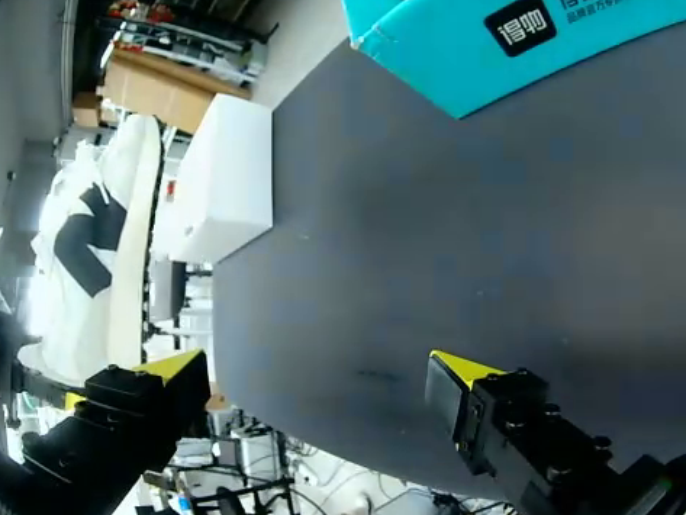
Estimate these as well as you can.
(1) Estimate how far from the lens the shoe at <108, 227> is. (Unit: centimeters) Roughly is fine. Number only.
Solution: 20
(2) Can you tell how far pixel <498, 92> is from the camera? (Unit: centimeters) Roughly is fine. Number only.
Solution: 25
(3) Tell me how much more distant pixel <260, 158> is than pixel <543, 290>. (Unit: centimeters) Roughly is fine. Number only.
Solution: 39
